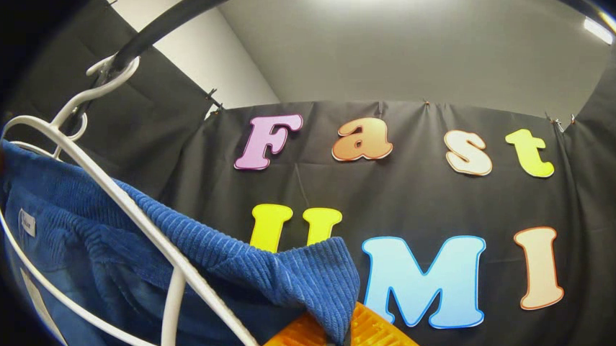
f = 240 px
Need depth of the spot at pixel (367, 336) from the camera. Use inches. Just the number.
3
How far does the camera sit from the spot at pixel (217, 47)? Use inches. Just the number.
70
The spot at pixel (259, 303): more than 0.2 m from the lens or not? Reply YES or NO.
NO
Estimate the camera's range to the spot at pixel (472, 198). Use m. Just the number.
0.56
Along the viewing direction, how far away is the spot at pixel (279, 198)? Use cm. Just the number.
80
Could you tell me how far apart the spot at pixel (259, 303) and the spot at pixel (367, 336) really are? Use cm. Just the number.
7
